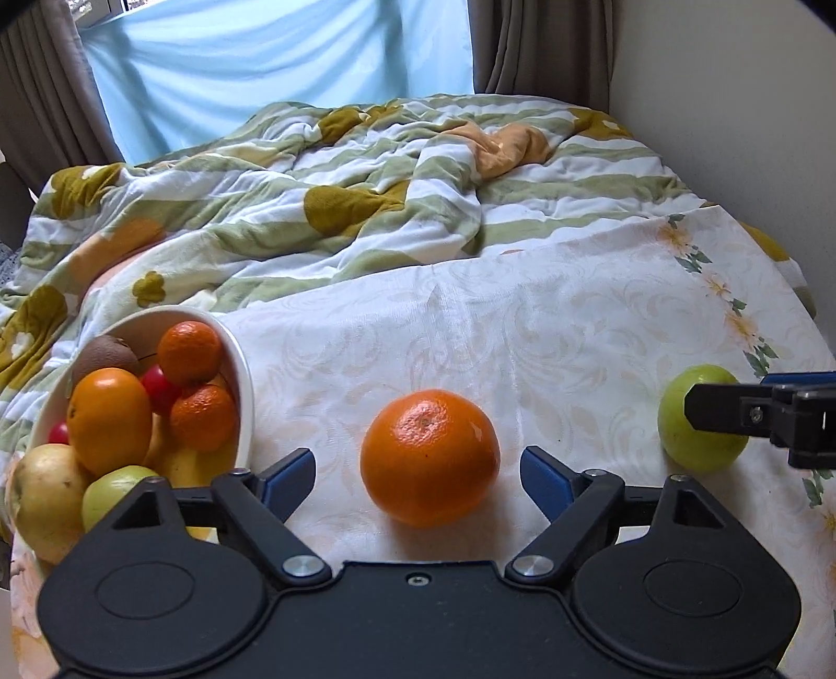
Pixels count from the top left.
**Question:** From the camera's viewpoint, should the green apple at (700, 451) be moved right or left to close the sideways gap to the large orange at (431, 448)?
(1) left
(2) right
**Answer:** (1)

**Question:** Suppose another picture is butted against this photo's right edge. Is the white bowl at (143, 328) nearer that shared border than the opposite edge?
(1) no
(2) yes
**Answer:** (1)

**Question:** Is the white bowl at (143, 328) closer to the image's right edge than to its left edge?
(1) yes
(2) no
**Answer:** (2)

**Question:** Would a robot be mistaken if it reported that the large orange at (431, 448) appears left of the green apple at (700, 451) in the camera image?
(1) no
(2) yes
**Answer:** (1)

